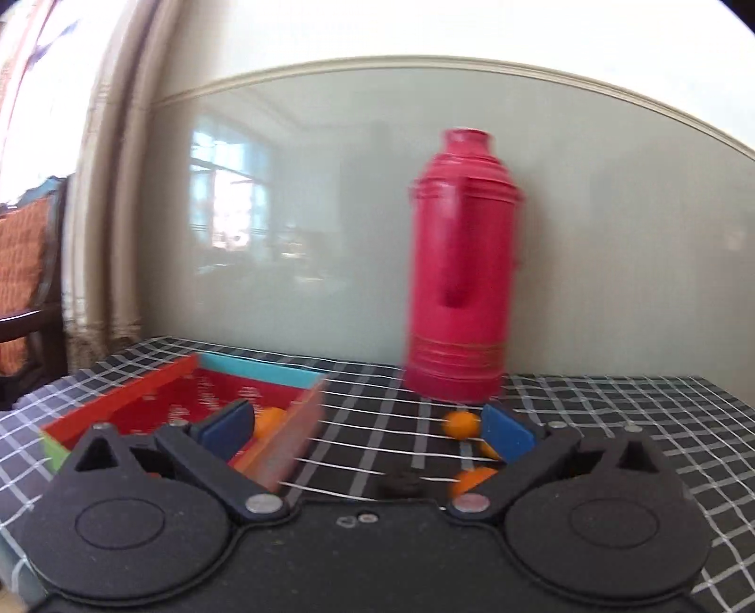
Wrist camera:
[request] More than 73 mm wide: is that true of the tall red thermos at (460, 278)?
a: Yes
b: No
[reply] a: Yes
[request] What is the distance between the camera and the red cardboard tray at (142, 401)?
a: 292 mm
b: 192 mm
[reply] a: 292 mm
[request] How far into the scene is the tall red thermos at (460, 278), counting from the camera?
a: 82 mm
b: 38 mm
c: 179 mm
d: 390 mm
[reply] d: 390 mm
